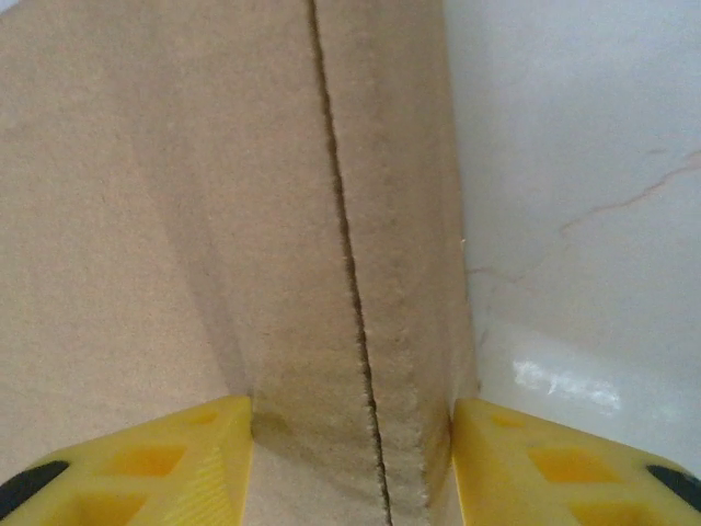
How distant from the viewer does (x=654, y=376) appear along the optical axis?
0.101 metres

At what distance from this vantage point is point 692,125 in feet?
0.281

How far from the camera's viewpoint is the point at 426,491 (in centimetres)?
8.4

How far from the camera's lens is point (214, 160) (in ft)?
0.278

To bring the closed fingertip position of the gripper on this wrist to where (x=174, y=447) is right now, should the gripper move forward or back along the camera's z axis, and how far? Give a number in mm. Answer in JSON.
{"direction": "back", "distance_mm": 24}

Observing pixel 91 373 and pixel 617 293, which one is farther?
pixel 91 373

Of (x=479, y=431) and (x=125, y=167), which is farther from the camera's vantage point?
(x=125, y=167)

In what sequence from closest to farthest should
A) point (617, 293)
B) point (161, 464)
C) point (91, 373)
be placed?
point (161, 464), point (617, 293), point (91, 373)

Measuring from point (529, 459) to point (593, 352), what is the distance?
52 mm

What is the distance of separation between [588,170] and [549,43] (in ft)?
0.096

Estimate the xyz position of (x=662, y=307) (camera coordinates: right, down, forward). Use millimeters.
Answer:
(71, 10, 96)

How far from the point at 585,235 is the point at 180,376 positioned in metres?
0.108

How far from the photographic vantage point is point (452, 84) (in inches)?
4.10

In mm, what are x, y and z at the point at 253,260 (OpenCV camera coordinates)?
(-19, -1, 87)

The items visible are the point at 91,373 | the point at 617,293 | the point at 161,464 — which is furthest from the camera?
the point at 91,373

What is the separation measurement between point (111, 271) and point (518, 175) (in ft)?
0.361

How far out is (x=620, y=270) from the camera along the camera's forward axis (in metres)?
0.098

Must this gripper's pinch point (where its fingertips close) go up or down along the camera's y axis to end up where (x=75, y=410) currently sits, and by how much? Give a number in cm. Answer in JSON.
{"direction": "down", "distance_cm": 2.1}

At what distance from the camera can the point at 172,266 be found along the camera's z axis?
0.103 meters

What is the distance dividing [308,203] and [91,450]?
5.3 centimetres

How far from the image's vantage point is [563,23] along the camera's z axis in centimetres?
9.1

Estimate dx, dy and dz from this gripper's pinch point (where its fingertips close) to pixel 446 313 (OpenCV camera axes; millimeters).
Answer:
(21, -22, 4)

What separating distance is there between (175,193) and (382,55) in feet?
0.179

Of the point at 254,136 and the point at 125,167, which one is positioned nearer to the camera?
the point at 254,136

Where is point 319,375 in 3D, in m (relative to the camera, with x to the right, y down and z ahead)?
(-0.006, 0.023, 0.087)

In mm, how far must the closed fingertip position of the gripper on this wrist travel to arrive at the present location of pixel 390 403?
16

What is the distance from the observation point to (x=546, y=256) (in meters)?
0.105
